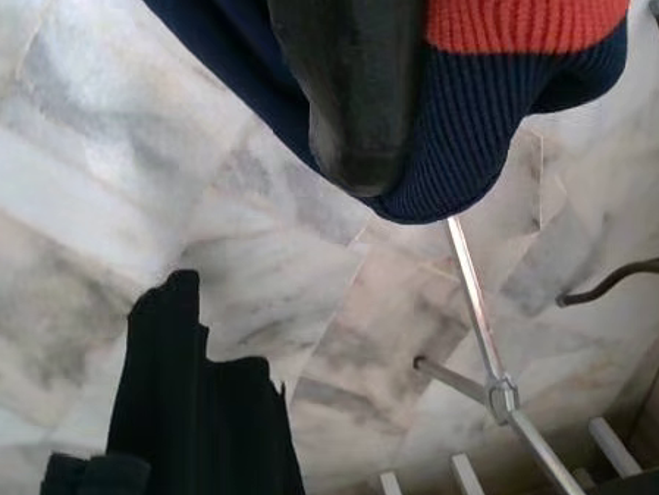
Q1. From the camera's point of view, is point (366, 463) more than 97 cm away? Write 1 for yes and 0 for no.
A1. 1

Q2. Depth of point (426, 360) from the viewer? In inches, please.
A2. Its depth is about 44.6 in.

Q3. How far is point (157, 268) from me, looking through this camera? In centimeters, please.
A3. Looks like 92.0 cm.

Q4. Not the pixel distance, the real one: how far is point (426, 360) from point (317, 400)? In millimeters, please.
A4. That's roughly 229 mm.

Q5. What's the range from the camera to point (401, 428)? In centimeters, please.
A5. About 127.2 cm.

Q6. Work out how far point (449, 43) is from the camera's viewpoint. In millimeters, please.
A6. The depth is 60 mm.

